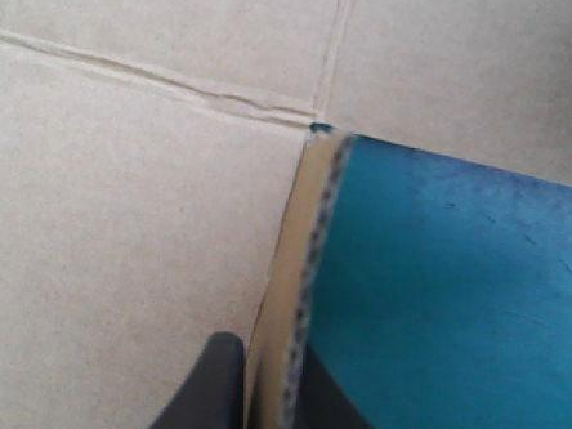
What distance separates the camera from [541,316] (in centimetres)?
15.6

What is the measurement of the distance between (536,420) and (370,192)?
69 millimetres

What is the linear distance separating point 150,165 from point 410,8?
72 mm

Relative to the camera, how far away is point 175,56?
0.153 metres

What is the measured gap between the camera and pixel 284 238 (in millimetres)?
157

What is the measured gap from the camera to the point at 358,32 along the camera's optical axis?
0.147m

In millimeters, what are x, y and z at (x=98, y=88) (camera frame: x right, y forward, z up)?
(-47, 156, 32)

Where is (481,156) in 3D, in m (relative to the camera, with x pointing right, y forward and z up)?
(0.045, 0.150, 0.013)

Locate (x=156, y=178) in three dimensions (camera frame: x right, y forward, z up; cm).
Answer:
(-3.3, 15.9, 0.9)

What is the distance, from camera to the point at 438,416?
0.163 meters

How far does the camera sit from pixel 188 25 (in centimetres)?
15.1

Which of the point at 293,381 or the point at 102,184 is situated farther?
the point at 102,184

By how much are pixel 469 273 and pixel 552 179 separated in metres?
0.028

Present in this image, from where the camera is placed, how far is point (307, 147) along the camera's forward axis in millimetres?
154

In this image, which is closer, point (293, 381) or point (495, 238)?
point (293, 381)

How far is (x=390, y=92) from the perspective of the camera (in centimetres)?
14.9

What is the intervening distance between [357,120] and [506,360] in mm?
68

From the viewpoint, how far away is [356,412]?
0.091m

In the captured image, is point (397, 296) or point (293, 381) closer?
point (293, 381)
